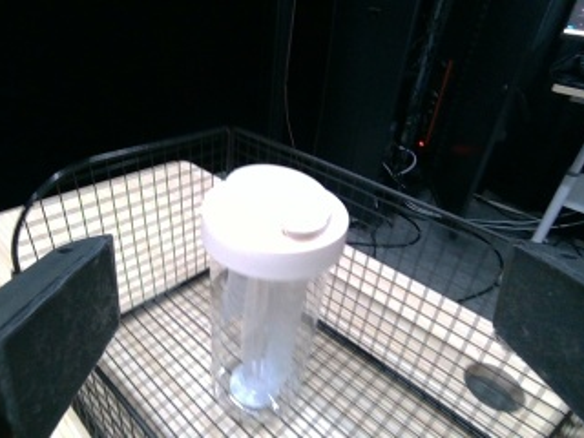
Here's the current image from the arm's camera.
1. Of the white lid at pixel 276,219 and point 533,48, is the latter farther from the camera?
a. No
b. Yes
b
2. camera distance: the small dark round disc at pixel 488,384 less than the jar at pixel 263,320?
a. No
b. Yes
a
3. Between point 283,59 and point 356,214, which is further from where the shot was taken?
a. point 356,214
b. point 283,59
a
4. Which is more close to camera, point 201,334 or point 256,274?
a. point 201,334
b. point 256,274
b
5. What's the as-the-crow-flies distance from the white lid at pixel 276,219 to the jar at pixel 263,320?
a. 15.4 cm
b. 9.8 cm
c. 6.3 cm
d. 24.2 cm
c
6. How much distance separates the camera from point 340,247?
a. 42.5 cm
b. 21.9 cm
b
